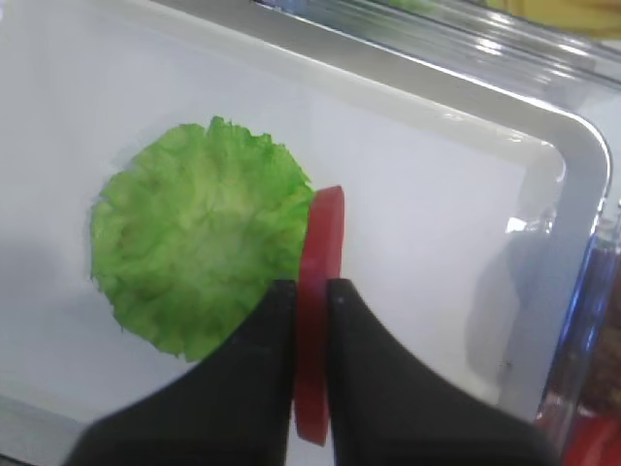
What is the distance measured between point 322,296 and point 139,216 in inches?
5.98

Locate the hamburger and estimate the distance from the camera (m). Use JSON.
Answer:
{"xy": [199, 247], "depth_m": 0.239}

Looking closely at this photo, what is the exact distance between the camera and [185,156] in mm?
242

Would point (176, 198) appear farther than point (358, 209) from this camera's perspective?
No

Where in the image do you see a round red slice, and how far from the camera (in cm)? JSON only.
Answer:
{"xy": [322, 233], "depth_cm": 12.5}

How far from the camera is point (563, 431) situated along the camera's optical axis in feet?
0.756

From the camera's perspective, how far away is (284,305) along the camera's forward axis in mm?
101

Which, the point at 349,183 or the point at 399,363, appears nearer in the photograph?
the point at 399,363

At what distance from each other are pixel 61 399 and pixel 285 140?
183 mm

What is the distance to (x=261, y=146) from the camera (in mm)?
243

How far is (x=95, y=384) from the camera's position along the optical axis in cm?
25.4

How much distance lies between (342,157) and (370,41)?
0.062 meters

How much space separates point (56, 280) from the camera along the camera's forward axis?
0.255 metres

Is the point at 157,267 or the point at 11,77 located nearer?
the point at 157,267

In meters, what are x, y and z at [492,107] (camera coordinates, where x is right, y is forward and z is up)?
(0.099, 0.263, 0.061)

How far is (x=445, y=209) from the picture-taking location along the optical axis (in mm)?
268

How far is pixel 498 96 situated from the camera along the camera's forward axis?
0.253 metres

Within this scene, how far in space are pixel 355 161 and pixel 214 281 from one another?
10.1cm

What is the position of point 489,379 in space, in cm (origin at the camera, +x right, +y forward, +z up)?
(9.8, 26.4, -8.9)
